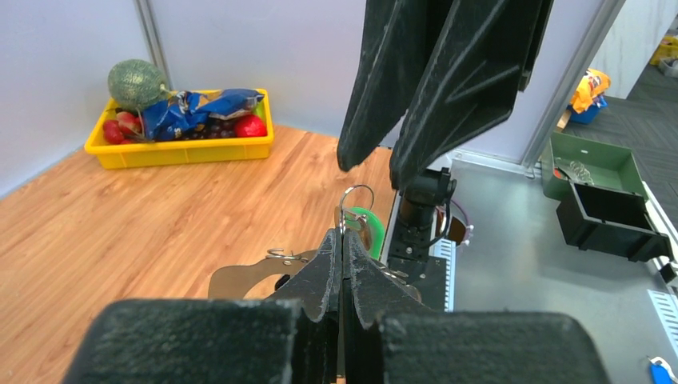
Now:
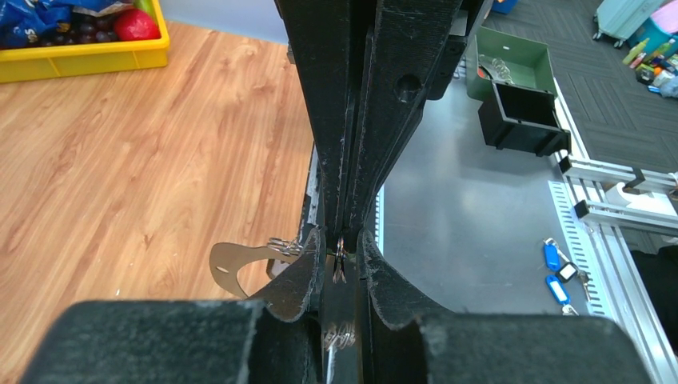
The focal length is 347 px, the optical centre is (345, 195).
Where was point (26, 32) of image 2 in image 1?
[175, 130]
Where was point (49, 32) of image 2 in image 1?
[189, 130]
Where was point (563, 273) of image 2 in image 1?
out of view
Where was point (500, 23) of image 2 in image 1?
[580, 132]
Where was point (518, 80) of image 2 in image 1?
[600, 182]
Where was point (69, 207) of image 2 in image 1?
[174, 265]
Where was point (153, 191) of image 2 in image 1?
[240, 259]
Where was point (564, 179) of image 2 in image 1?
[668, 290]
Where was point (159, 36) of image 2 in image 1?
[266, 134]
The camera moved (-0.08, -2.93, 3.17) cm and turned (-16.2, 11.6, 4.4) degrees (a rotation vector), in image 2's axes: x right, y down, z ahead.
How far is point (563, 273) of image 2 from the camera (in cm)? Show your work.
Same point in image 1: out of view, so can't triangulate
Depth ≈ 55.9 cm
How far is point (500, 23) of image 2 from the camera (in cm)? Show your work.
Same point in image 1: (580, 132)
Lens distortion: small
Without the rotation = (580, 132) rotated by (16.2, -11.6, -4.4) degrees = (497, 20)
Parallax in x = 497 - 500 = -3 px, too small to triangulate
Depth ≈ 276.8 cm
